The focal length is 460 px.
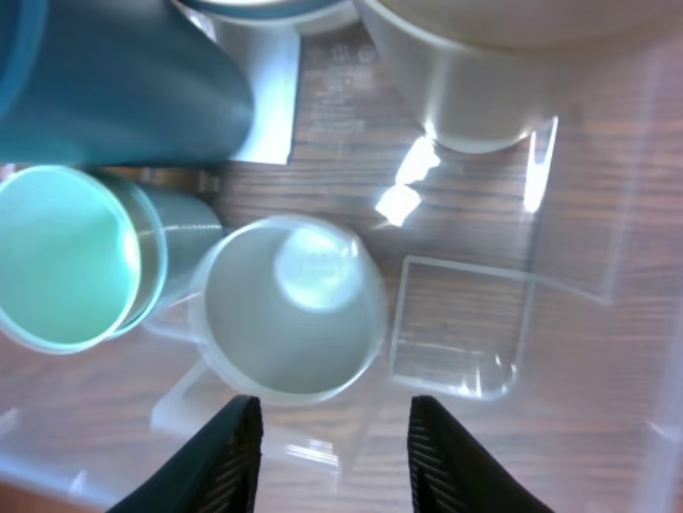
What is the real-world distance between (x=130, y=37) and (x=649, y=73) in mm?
239

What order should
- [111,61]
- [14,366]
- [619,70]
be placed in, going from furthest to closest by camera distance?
1. [14,366]
2. [619,70]
3. [111,61]

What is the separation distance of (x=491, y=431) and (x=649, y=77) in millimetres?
205

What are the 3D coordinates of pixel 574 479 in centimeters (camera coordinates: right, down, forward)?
(13.2, 12.7, 26.5)

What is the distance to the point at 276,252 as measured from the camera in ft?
0.90

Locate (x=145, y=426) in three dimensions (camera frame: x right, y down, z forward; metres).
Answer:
(-0.138, 0.120, 0.319)

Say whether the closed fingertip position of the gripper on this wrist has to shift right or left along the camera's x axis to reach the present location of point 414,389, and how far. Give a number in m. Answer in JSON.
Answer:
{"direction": "right", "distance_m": 0.047}

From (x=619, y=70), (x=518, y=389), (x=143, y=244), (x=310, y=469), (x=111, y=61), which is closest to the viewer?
(x=111, y=61)

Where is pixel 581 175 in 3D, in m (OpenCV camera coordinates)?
(0.125, -0.042, 0.245)

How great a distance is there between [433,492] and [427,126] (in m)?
0.19

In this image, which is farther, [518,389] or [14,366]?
[14,366]

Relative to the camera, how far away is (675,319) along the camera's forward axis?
0.802 feet

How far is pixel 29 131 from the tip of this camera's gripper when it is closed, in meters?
0.11

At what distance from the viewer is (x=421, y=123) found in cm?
24.2

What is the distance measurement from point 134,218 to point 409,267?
0.496 feet

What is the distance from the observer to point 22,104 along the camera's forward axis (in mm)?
115

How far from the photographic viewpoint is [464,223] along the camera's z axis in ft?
0.85

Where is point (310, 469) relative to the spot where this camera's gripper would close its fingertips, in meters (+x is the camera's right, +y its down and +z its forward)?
(-0.017, 0.103, 0.203)

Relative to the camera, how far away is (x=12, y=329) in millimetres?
188

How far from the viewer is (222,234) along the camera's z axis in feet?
0.94

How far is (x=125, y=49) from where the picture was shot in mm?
143

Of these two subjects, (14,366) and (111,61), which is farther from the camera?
(14,366)

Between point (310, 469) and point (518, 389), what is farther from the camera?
point (310, 469)

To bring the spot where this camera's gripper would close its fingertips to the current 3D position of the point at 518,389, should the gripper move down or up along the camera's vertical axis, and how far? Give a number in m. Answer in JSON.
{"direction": "down", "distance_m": 0.041}

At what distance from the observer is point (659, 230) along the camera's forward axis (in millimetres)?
241

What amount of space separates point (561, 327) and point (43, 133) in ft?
0.83

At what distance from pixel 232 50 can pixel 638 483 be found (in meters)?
0.34
